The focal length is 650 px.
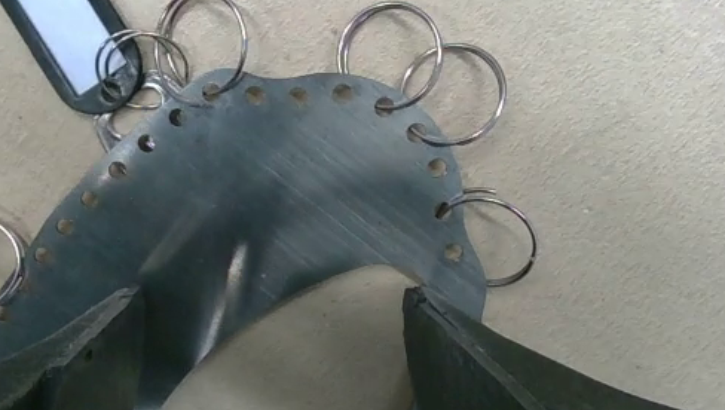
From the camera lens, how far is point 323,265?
0.15 meters

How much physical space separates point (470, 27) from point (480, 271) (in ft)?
0.18

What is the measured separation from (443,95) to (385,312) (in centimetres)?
5.1

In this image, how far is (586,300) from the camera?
0.527 feet

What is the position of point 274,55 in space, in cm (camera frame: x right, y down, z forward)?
(-2.1, -3.5, 14.8)

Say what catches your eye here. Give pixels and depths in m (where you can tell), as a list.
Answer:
- small split rings (413, 67)
- black tag (57, 9): 0.142 m
- keyring (242, 40)

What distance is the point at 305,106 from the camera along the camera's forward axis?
0.14m

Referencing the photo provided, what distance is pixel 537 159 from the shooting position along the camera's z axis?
15.4cm

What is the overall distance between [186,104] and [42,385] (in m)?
0.08

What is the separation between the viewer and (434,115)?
151 millimetres

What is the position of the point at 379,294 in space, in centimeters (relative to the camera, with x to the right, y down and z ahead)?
(0.3, 2.0, 15.0)

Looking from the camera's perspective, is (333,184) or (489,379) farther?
(333,184)

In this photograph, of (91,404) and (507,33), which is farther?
(507,33)

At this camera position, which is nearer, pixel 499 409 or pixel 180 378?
pixel 499 409

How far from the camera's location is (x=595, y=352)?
0.16m

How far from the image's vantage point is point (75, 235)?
14.7 centimetres

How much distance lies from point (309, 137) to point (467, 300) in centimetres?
5.2

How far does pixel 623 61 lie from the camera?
15.2cm
